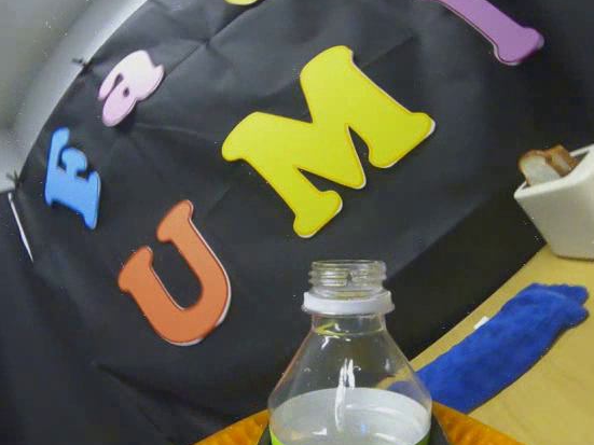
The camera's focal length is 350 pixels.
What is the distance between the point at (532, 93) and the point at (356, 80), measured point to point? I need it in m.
0.33 m
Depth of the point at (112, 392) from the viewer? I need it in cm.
63 cm
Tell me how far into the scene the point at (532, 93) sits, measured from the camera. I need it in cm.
48 cm
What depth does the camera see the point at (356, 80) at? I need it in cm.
56 cm
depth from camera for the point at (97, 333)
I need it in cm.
68 cm
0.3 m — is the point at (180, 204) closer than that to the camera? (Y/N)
N
